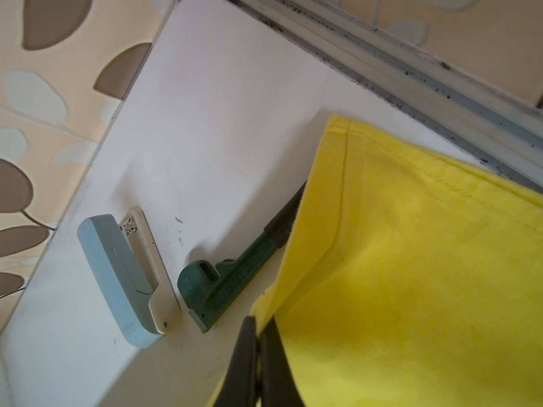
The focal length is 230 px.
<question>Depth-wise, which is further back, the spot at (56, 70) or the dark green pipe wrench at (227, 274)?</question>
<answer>the spot at (56, 70)</answer>
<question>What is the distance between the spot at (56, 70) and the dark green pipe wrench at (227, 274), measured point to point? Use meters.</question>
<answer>0.335 meters</answer>
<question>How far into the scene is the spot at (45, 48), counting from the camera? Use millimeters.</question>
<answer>258 millimeters</answer>
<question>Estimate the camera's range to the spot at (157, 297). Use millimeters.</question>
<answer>251 millimeters</answer>
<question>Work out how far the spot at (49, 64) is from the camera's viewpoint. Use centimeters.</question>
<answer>27.0 centimeters</answer>
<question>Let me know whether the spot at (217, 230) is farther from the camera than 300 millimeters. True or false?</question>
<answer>false</answer>
